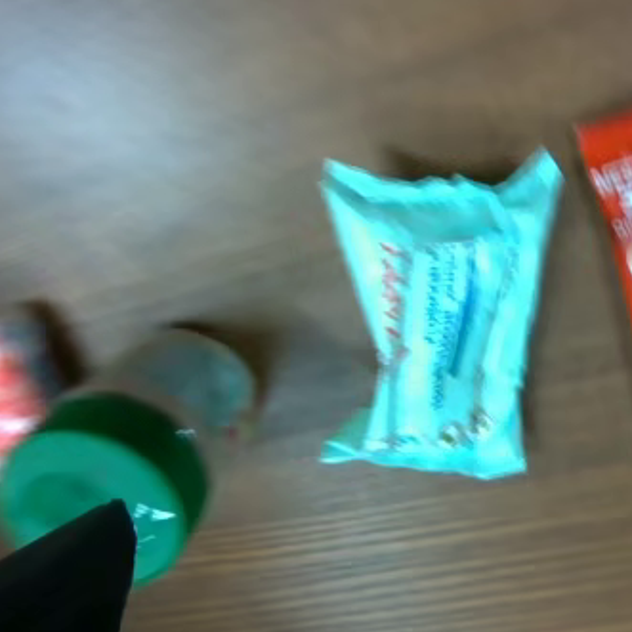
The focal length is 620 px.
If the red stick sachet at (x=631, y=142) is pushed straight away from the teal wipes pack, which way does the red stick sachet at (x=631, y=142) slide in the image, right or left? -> right
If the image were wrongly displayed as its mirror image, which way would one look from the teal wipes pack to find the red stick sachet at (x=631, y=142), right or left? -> left
